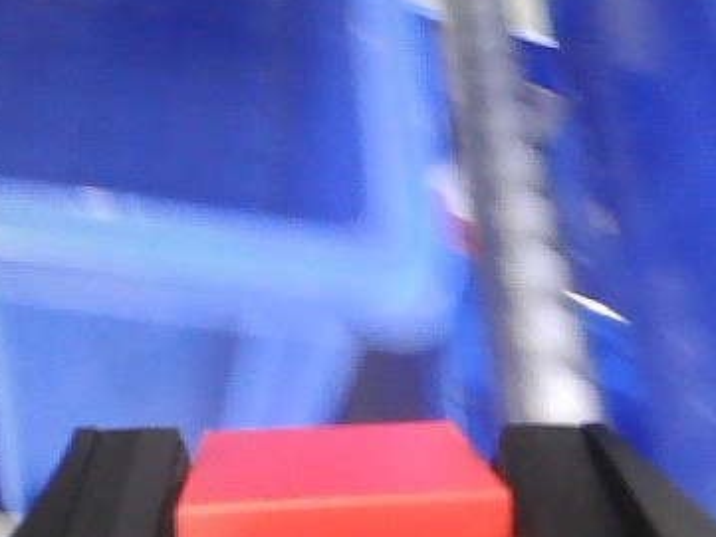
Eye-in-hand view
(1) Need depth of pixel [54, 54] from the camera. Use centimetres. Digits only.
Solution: 51.4
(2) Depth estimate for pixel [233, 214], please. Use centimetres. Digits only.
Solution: 47.2
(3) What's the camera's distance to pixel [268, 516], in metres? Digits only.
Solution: 0.095
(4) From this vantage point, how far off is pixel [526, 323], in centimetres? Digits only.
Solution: 46.4
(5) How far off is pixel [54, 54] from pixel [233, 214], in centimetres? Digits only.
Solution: 14.0
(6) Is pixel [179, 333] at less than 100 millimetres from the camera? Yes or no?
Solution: no
